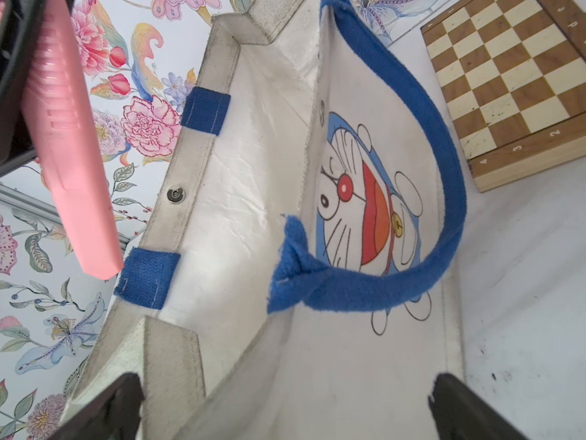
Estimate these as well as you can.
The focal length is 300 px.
> How far away does the white canvas pouch sit from the point where this was shot, in centimetres? Format: JSON
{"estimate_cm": 26.9}
> What would a ruler say the slim pink plastic art knife is, lengthwise, in centimetres? Format: JSON
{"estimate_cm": 11.8}
